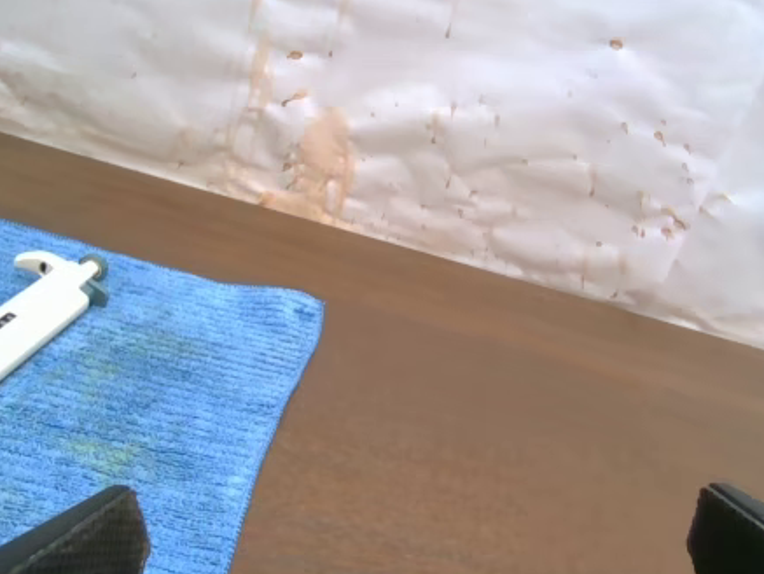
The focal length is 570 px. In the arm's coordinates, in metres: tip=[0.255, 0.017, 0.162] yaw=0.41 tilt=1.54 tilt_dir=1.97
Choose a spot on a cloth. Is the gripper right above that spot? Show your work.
Cloth: pixel (142, 405)
Where the gripper would land: below the image
Gap right in the image ~ -0.124 m
Gap up in the image ~ 0.182 m
Image right, in the arm's axes = (cos(yaw), sin(yaw)) = (cos(0.41), sin(0.41)) = (0.917, 0.399)
Image up, in the arm's axes = (-sin(yaw), cos(yaw)) = (-0.399, 0.917)
Move = gap right * image right + gap up * image up = -0.124 * (0.917, 0.399) + 0.182 * (-0.399, 0.917) = (-0.186, 0.117) m
Target = tip + move = (0.255, 0.017) + (-0.186, 0.117) = (0.069, 0.134) m
Distance to move = sqrt((-0.186)**2 + 0.117**2) = 0.220 m
Lined up (within 0.02 m)? 0.220 >= 0.02, so no
